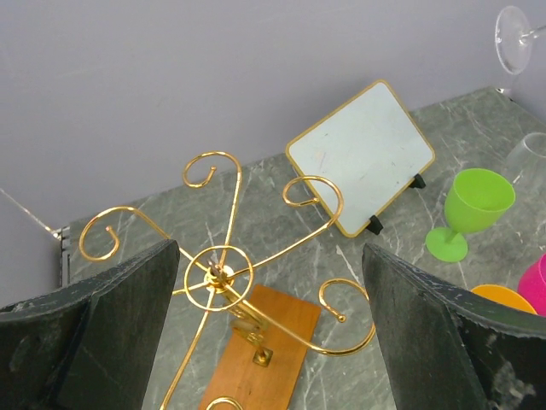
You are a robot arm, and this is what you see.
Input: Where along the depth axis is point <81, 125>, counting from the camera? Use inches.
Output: 22.2 in.
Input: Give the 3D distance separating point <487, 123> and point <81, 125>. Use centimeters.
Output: 88.3 cm.
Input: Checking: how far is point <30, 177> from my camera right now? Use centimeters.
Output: 60.2 cm.
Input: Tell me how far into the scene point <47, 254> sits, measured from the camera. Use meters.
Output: 0.668 m.
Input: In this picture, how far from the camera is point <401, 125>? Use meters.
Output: 0.701 m.
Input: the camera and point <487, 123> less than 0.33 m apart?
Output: No.
